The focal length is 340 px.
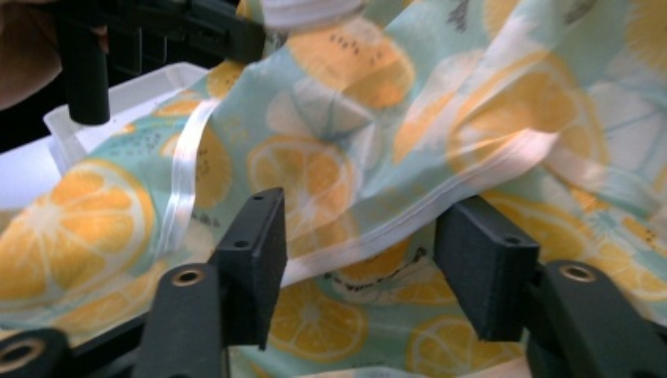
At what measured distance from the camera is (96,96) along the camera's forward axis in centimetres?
22.5

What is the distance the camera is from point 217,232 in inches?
5.67

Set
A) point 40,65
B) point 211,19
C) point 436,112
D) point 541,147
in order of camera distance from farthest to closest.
point 40,65 > point 211,19 > point 436,112 > point 541,147

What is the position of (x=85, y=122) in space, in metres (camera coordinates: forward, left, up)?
(0.232, 0.169, 0.046)

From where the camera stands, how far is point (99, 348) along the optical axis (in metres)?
0.060

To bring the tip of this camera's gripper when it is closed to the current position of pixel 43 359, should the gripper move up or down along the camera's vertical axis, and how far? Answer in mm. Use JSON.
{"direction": "down", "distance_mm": 19}

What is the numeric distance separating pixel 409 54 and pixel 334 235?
0.067 m

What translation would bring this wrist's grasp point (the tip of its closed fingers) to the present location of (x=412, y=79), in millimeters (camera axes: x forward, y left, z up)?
(5, -19, 44)

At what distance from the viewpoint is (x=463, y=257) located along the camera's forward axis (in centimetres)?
8.0

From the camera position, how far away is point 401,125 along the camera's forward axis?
11.3 cm

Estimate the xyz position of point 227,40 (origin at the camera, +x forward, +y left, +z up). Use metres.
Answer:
(0.181, 0.056, 0.079)

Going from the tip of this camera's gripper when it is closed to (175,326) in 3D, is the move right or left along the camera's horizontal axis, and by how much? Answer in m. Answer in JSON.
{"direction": "left", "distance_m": 0.033}

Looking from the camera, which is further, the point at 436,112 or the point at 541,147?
the point at 436,112

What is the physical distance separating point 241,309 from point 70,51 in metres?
0.219

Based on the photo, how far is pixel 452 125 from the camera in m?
0.085

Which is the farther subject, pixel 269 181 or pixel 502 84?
pixel 269 181

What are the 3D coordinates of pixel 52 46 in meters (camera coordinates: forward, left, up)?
(0.214, 0.176, 0.090)

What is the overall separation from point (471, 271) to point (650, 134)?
69mm

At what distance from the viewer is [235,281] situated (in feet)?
0.228

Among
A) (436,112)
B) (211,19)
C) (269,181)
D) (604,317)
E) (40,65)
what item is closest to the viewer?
(604,317)

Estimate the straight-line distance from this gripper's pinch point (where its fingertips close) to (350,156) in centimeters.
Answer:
2.0

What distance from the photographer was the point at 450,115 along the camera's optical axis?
3.60 inches

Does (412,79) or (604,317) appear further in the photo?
(412,79)

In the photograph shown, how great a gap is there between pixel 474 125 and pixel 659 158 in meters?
0.059

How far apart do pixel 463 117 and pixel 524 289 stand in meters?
0.042

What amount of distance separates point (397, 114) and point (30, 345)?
0.349 ft

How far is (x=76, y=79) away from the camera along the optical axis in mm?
213
